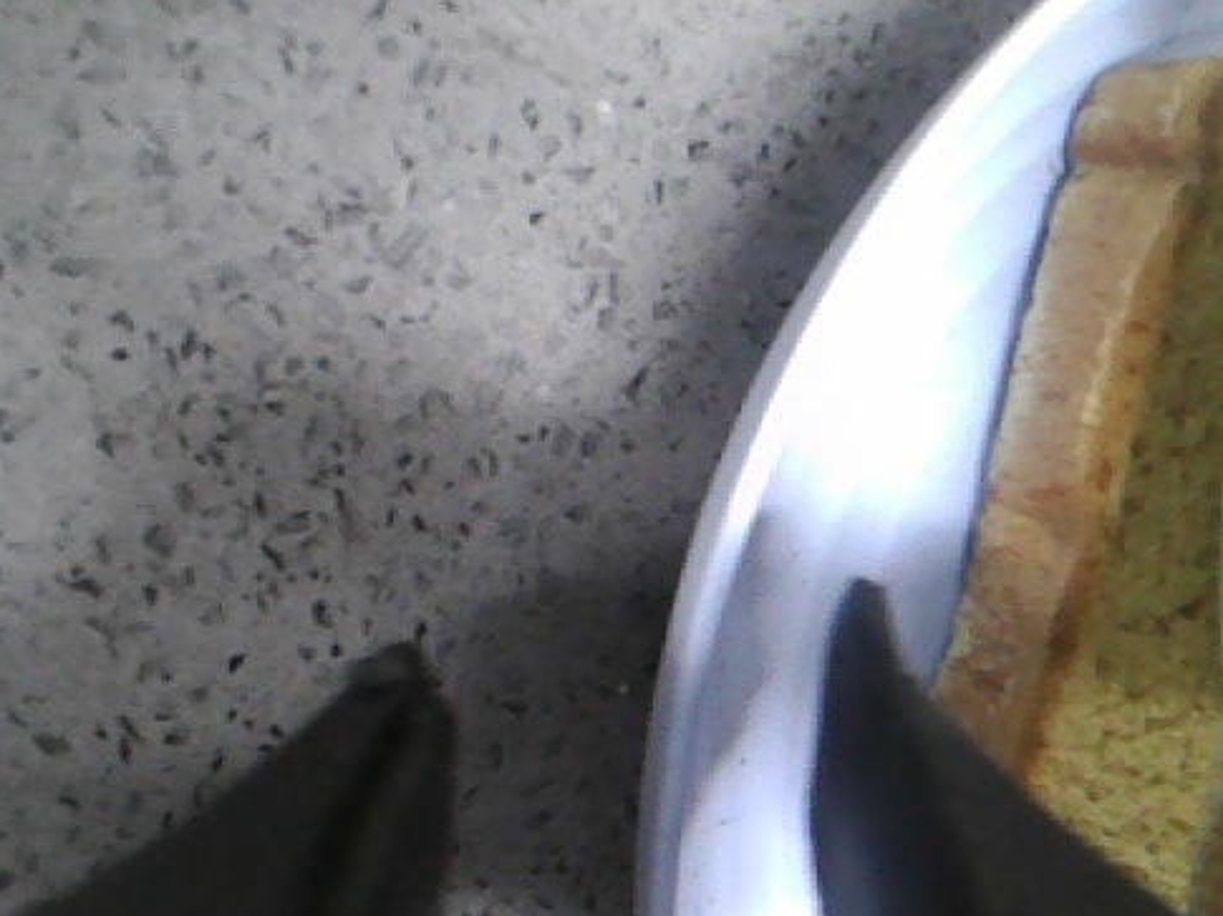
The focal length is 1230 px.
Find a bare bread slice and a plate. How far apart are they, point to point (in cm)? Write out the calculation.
Bare bread slice: pixel (1083, 662), depth ≈ 14.4 cm
Plate: pixel (848, 478), depth ≈ 14.6 cm
Difference across the image ≈ 3.4 cm
Depth difference = 14.6 − 14.4 = 0.2 cm
Straight-line distance = √(difference across the image² + depth difference²) = √(3.4² + 0.2²) = 3.4 cm
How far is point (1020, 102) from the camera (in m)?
0.140
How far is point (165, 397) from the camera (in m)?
0.122
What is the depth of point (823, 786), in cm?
11.8
